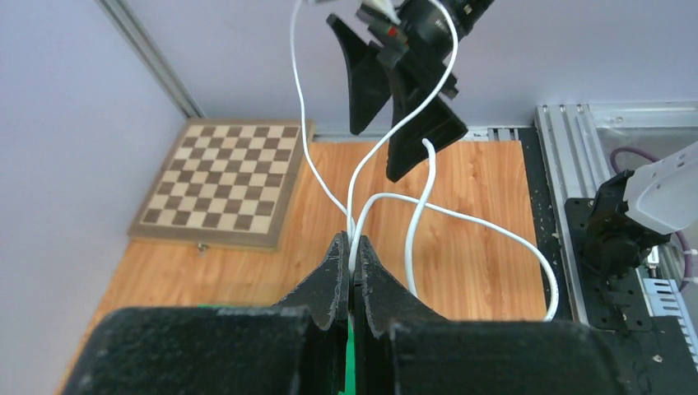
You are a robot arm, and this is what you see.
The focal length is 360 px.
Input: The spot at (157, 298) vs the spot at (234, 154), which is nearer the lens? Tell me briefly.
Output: Closer: the spot at (157, 298)
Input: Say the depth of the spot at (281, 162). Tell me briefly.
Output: Estimated at 668 millimetres.
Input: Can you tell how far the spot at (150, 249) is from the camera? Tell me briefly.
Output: About 636 millimetres from the camera.
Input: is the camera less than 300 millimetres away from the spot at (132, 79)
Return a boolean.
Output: False
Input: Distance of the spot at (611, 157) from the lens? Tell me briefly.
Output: Looks like 589 millimetres.
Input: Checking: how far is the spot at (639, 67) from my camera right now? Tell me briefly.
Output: 590 millimetres.
